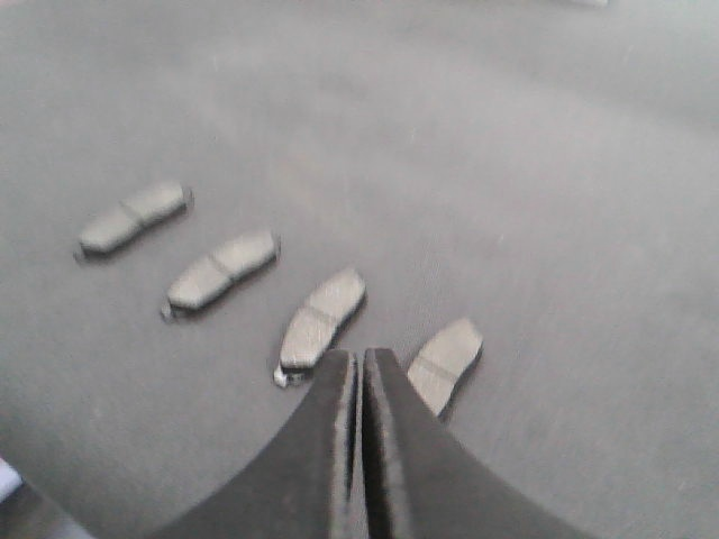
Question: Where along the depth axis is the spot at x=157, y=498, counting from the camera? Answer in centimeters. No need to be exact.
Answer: 33cm.

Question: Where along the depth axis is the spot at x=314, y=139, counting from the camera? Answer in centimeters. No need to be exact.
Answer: 62cm.

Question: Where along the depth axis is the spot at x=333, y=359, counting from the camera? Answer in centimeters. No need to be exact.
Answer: 12cm.

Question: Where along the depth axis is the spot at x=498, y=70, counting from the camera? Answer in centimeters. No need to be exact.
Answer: 78cm.

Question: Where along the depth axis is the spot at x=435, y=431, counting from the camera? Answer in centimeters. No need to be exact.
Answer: 9cm.

